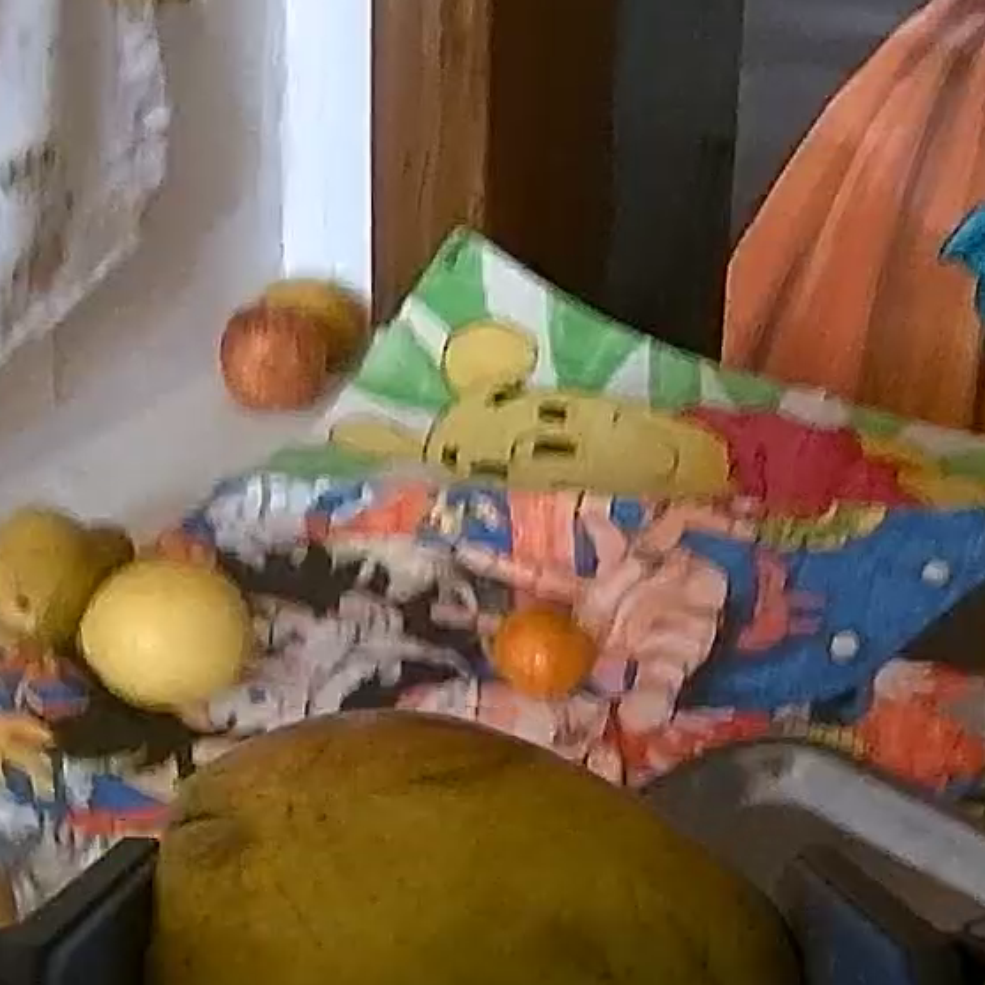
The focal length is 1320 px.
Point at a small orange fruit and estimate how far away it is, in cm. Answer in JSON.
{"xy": [542, 653], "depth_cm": 48.7}
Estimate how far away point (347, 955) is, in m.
0.118
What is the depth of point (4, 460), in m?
0.658
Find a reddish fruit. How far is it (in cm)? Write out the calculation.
Position in the image: (274, 351)
Endpoints: (221, 357), (329, 357)
Size in the image = 329 − 221 = 108 px
Actual size ≈ 6.2 cm
Distance from the camera = focal length × actual size ÷ size in the image = 1320 × 6.2 ÷ 108 = 75.8 cm
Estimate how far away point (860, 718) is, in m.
0.471
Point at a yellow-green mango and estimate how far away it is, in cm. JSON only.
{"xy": [465, 941], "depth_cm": 11.8}
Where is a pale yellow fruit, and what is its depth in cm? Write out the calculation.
Position in the image: (163, 632)
Endpoints: (99, 581), (236, 682)
Size in the image = √((236 − 99)² + (682 − 581)²) = 170 px
Actual size ≈ 6.2 cm
Distance from the camera = focal length × actual size ÷ size in the image = 1320 × 6.2 ÷ 170 = 48.1 cm
